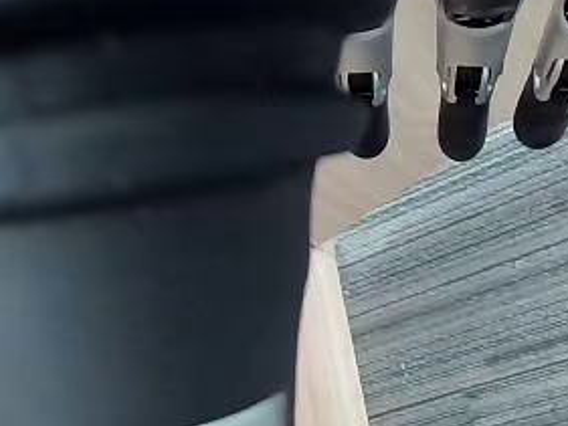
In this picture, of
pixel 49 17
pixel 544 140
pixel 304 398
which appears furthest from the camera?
pixel 304 398

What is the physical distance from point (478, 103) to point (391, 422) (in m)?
0.537

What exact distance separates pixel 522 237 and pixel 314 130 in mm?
608

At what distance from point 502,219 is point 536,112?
502 mm

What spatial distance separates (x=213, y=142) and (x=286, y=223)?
1.2cm

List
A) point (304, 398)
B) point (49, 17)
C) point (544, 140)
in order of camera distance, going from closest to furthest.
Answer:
point (49, 17), point (544, 140), point (304, 398)

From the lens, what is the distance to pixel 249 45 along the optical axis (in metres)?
0.058

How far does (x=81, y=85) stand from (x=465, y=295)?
2.046 ft

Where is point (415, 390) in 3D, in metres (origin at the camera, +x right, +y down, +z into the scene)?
(0.142, 0.193, 0.628)

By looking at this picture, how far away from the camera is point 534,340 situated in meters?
0.574

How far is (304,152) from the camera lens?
0.063 m

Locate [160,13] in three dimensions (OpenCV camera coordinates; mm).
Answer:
(-10, -16, 54)

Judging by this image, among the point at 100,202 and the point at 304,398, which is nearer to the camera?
the point at 100,202

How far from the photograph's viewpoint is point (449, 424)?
594 millimetres

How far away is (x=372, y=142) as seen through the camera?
15.9 cm

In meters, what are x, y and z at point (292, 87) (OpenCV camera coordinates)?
(0.001, -0.012, 0.061)

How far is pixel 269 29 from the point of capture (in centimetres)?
5.9

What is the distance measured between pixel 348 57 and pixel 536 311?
532mm

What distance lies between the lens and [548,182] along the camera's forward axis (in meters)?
0.620

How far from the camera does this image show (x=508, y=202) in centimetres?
63.9

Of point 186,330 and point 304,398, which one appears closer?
point 186,330

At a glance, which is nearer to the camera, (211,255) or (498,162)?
(211,255)

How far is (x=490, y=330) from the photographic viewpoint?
604 mm
